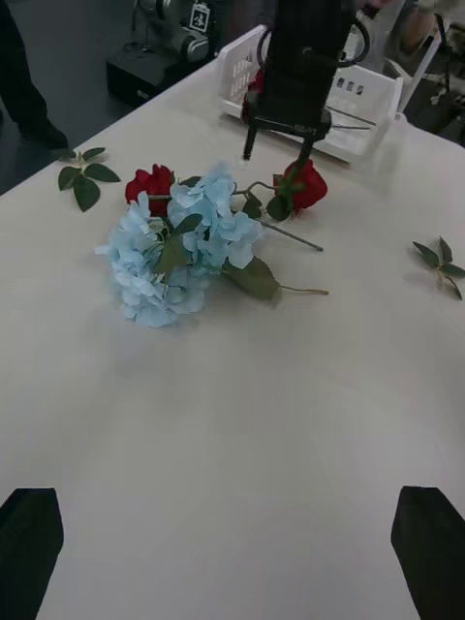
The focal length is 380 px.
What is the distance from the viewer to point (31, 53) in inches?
94.90

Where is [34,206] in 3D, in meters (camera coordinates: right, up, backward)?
(-0.284, 0.150, -0.547)

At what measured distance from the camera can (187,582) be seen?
1.037 ft

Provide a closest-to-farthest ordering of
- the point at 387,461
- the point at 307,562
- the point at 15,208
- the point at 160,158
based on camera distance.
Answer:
1. the point at 307,562
2. the point at 387,461
3. the point at 15,208
4. the point at 160,158

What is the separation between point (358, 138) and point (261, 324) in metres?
0.621

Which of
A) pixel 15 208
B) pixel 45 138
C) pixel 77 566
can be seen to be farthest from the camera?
pixel 45 138

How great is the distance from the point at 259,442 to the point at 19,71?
6.050 feet

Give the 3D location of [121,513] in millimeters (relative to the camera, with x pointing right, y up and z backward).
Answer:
(-97, -182, -337)

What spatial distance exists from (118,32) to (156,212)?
10.627 ft

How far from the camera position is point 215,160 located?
715 mm

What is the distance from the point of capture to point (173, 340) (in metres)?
0.457

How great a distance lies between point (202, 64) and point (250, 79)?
70.39 inches

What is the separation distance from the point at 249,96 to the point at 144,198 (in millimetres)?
195

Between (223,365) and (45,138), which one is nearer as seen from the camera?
(223,365)

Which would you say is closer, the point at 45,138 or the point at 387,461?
the point at 387,461

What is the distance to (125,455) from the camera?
1.205 ft

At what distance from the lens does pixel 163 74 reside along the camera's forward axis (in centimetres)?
224.2

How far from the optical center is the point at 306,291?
55.3 cm

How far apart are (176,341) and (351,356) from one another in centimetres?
22.7

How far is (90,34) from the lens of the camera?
2788 millimetres

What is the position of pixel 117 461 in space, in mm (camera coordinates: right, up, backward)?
(-108, -146, -363)

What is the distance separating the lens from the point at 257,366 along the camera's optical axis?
458 millimetres
